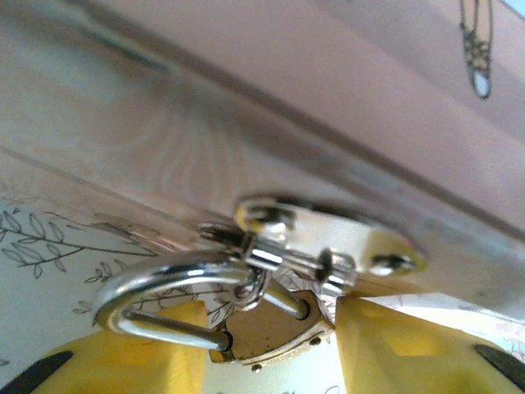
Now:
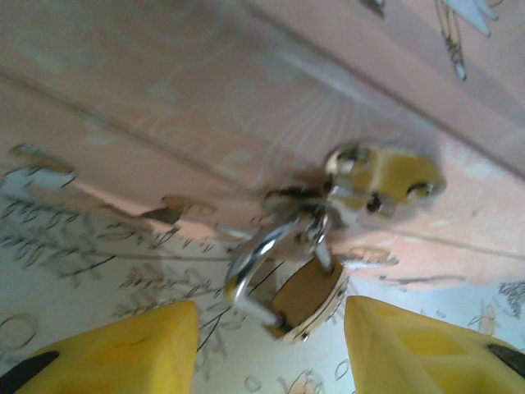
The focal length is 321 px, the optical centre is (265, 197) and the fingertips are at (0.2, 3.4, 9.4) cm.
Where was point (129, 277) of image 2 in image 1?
[97, 272]
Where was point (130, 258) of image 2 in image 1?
[99, 251]
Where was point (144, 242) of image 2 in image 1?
[116, 237]
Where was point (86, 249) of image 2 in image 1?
[54, 237]
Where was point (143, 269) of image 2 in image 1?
[113, 264]
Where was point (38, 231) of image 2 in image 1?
[2, 216]
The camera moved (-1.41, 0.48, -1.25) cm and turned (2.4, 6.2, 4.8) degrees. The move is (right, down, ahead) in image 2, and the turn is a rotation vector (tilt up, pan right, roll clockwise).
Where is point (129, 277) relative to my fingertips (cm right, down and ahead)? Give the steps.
Match in image 1: (97, 272)
Lens distortion: small
Corrected for the turn = (97, 272) rotated by (-2.4, -6.2, -4.8) degrees = (56, 308)
Parallax in x = 56 - 129 = -73 px
Pixels from centre = 56 - 265 = -209 px
Depth = (focal length · move right - pixels from centre · move ahead) / parallax = (321 · (-1.41) - (-209) · (-1.25)) / (-73) = (-452.61 - 261.25) / (-73) = -713.86 / (-73) = 9.8 cm
Right of the camera = (x - centre x) · depth / focal length = (129 - 265) · 9.8 / 321 = -4.2 cm
Down from the camera = (y - centre y) · depth / focal length = (277 - 197) · 9.8 / 321 = 2.4 cm
Offset = (right, down, depth) - fingertips = (-4.2, 2.4, 9.8) - (0.2, 3.4, 9.4) = (-4.4, -1.0, 0.4) cm
Between the fingers? maybe
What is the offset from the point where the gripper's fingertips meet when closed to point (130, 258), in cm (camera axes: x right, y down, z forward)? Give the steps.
Match in image 1: (99, 251)
Lens distortion: small
Corrected for the turn = (99, 251) rotated by (-2.4, -6.2, -4.8) degrees = (57, 285)
Parallax in x = 57 - 130 = -73 px
Pixels from centre = 57 - 265 = -208 px
Depth = (focal length · move right - pixels from centre · move ahead) / parallax = (321 · (-1.41) - (-208) · (-1.25)) / (-73) = (-452.61 - 260) / (-73) = -712.61 / (-73) = 9.8 cm
Right of the camera = (x - centre x) · depth / focal length = (130 - 265) · 9.8 / 321 = -4.1 cm
Down from the camera = (y - centre y) · depth / focal length = (258 - 197) · 9.8 / 321 = 1.9 cm
Offset = (right, down, depth) - fingertips = (-4.1, 1.9, 9.8) - (0.2, 3.4, 9.4) = (-4.3, -1.5, 0.4) cm
Between the fingers? maybe
